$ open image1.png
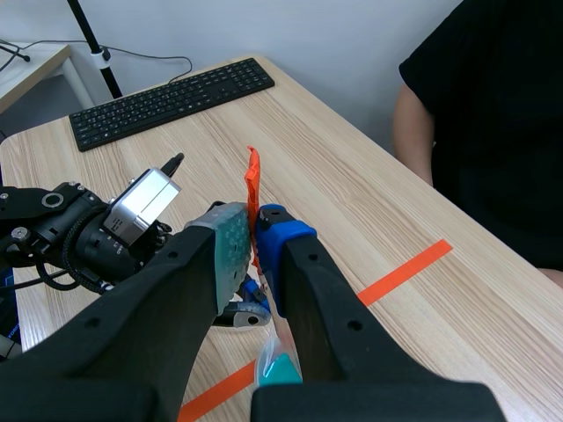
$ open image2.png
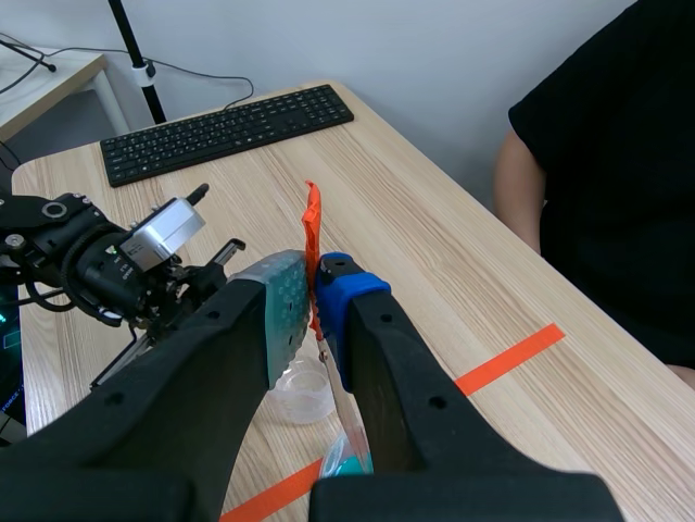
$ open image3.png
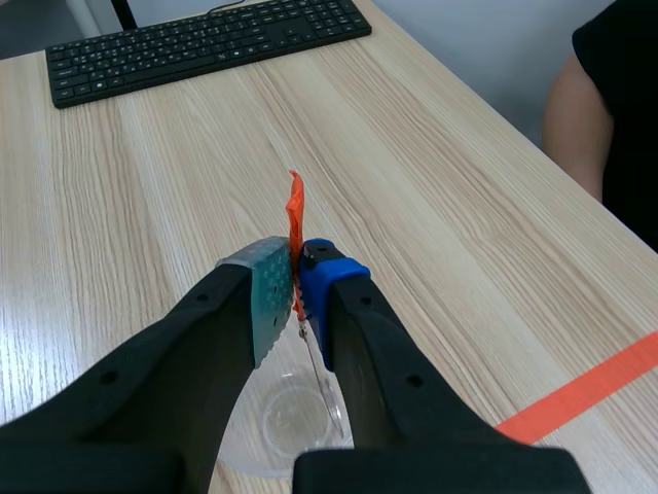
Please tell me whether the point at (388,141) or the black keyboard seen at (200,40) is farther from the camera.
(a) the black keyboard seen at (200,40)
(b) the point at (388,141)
(a) the black keyboard seen at (200,40)
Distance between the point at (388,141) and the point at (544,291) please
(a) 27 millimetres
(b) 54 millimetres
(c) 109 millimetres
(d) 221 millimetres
(d) 221 millimetres
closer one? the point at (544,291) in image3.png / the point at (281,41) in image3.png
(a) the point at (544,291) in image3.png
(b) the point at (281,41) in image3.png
(a) the point at (544,291) in image3.png
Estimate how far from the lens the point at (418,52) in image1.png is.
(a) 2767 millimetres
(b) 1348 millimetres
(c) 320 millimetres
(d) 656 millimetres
(d) 656 millimetres
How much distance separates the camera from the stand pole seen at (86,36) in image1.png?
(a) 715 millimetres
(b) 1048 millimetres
(a) 715 millimetres
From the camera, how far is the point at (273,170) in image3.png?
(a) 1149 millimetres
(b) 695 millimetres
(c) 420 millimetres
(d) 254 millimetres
(c) 420 millimetres
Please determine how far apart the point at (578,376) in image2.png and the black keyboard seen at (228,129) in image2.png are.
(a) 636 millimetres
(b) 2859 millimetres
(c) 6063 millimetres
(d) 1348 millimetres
(a) 636 millimetres
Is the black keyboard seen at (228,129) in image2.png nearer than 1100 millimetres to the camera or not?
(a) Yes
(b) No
(a) Yes
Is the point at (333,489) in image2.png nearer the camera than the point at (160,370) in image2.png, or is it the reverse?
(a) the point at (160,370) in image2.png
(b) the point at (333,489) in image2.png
(b) the point at (333,489) in image2.png
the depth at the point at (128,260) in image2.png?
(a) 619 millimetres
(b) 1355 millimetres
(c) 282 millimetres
(c) 282 millimetres
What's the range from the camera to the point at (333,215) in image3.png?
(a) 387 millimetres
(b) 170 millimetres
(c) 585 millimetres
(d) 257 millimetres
(a) 387 millimetres
